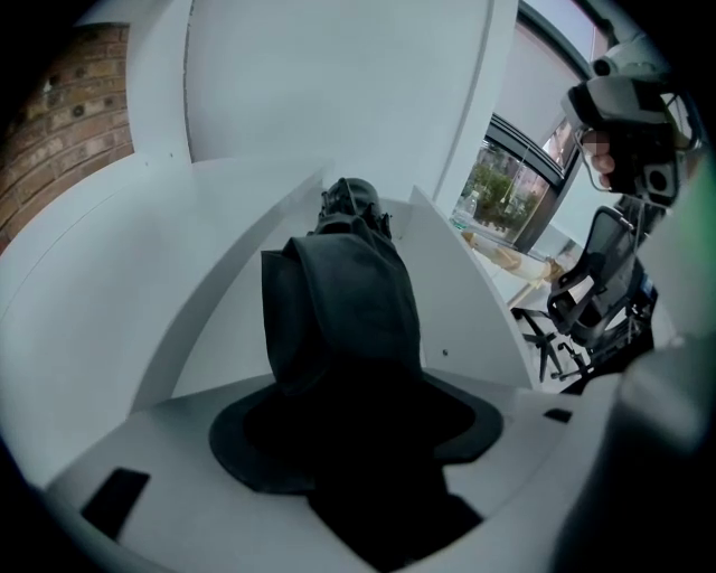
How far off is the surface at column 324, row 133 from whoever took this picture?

45.5cm.

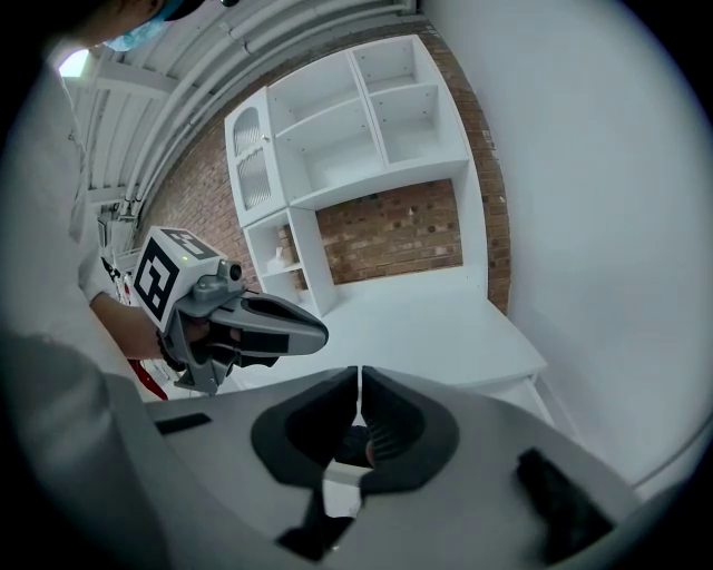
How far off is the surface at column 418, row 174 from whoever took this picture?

56.5cm.

